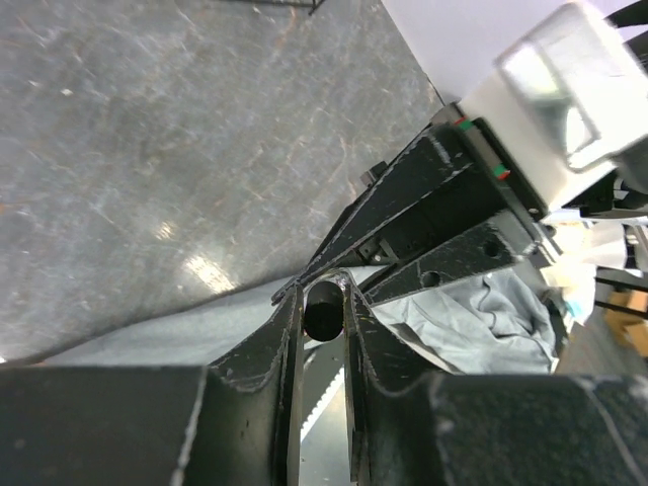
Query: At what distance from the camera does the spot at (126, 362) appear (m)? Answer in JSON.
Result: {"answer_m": 0.374}
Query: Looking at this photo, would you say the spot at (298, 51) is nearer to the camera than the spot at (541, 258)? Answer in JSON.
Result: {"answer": false}
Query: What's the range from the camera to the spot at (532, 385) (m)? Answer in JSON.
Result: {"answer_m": 0.033}
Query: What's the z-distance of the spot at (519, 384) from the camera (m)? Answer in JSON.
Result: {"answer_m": 0.033}
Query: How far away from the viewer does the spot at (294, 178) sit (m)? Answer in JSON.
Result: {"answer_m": 0.550}
